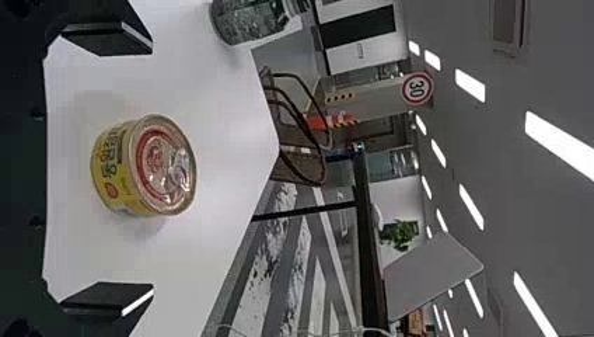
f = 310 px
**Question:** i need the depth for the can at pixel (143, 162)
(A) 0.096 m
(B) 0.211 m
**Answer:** B

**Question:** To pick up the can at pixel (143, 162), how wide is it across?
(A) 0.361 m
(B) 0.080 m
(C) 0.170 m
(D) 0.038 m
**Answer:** B

